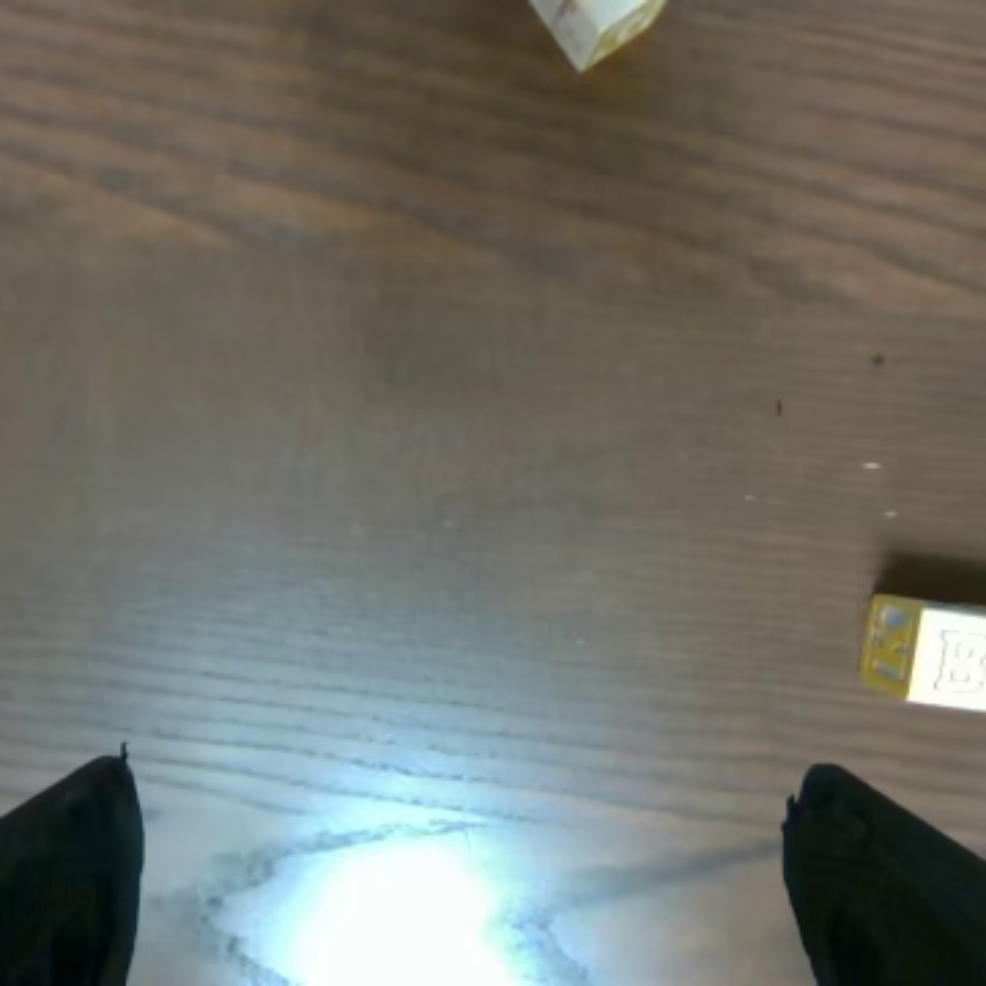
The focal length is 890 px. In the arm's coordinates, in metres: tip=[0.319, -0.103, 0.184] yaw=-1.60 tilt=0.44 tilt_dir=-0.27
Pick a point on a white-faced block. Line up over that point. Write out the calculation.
White-faced block: pixel (598, 39)
Spot straight below the gripper: (397, 584)
Error right in the image ≈ 0.059 m
Error up in the image ≈ 0.169 m
Image right, in the arm's axes = (cos(yaw), sin(yaw)) = (cos(-1.60), sin(-1.60)) = (-0.029, -1.000)
Image up, in the arm's axes = (-sin(yaw), cos(yaw)) = (1.000, -0.029)
Move = error right × image right + error up × image up = 0.059 × (-0.029, -1.000) + 0.169 × (1.000, -0.029) = (0.167, -0.064) m
Goal = tip + move = (0.319, -0.103) + (0.167, -0.064) = (0.486, -0.167) m
Distance to move = √(0.167² + (-0.064)²) = 0.179 m
Lined up before the move (within 0.02 m)? 0.179 ≥ 0.02, so no
